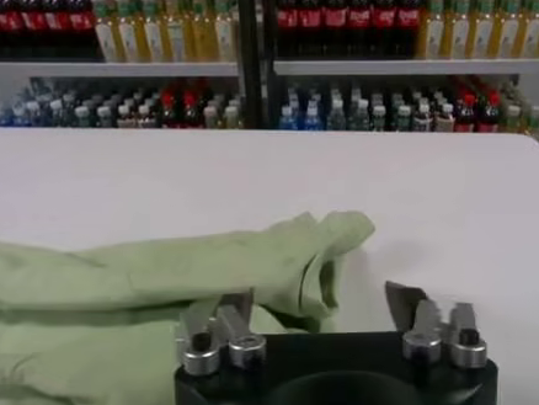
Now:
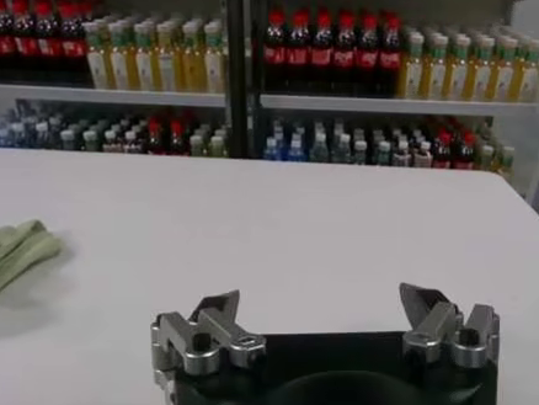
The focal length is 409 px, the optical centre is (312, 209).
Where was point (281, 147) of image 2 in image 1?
[297, 115]
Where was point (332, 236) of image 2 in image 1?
[354, 209]
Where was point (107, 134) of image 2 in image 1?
[121, 109]
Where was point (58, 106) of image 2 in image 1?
[71, 82]
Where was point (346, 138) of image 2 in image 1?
[364, 104]
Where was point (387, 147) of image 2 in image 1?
[406, 111]
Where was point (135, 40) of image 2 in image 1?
[143, 9]
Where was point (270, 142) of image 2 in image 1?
[285, 110]
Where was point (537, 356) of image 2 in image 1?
out of view
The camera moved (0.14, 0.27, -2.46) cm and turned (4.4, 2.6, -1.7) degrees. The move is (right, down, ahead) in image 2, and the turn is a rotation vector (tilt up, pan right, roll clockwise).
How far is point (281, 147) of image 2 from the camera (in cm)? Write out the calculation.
Match in image 1: (297, 115)
Lens distortion: small
With the camera's turn undone = (297, 115) rotated by (-4.4, -2.6, 1.7) degrees = (281, 147)
Parallax in x = 281 - 281 = 0 px, too small to triangulate
Estimated depth ≈ 143.2 cm
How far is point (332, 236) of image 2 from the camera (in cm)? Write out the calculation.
Match in image 1: (354, 209)
Lens distortion: small
With the camera's turn undone = (354, 209) rotated by (-4.4, -2.6, 1.7) degrees = (335, 241)
Parallax in y = 241 - 236 = 5 px, too small to triangulate
Estimated depth ≈ 44.4 cm
